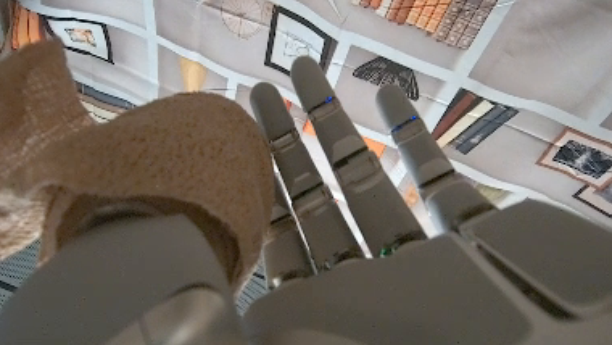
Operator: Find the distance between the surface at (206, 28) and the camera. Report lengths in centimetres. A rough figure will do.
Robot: 58 centimetres
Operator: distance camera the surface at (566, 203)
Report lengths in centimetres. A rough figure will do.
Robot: 65 centimetres
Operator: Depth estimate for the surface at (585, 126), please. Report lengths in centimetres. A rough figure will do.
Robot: 57 centimetres
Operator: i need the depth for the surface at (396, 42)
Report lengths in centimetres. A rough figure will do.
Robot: 55 centimetres
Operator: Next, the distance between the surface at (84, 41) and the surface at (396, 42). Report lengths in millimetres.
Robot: 574 millimetres
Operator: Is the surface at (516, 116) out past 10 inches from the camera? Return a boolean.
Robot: true
